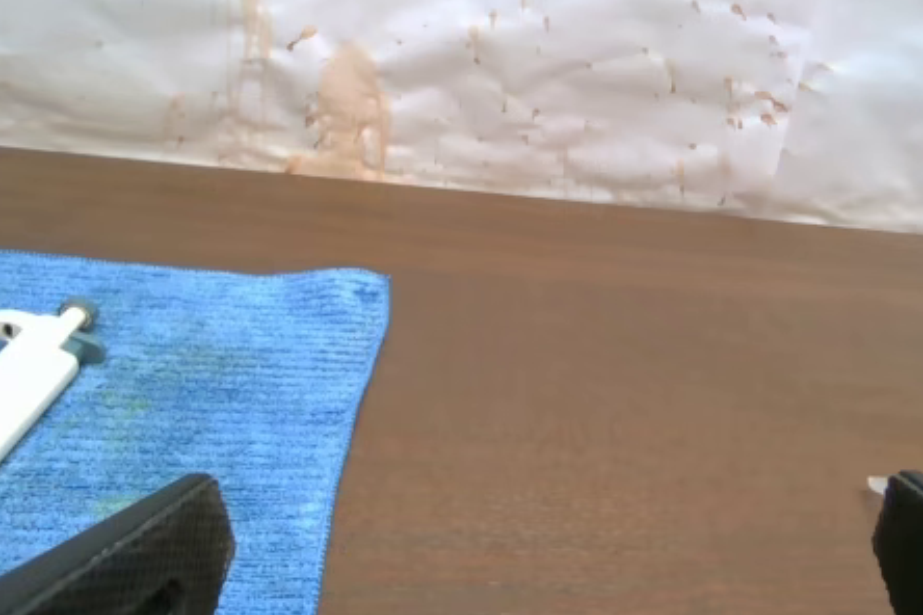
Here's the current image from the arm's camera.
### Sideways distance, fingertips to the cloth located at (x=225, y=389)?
Left 17.6 cm

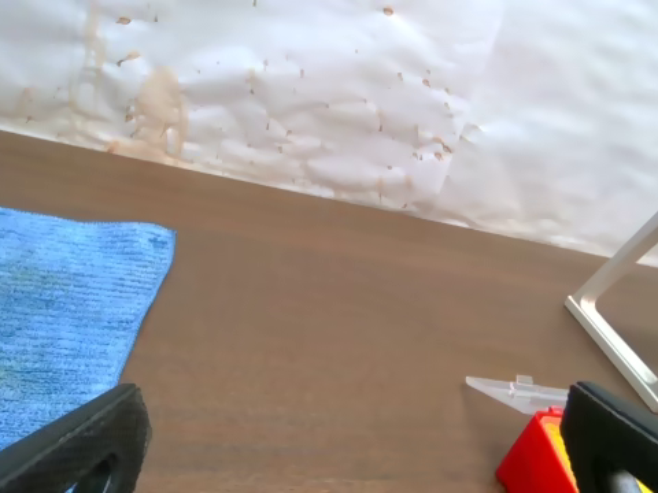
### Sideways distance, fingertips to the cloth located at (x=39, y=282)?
Left 24.4 cm

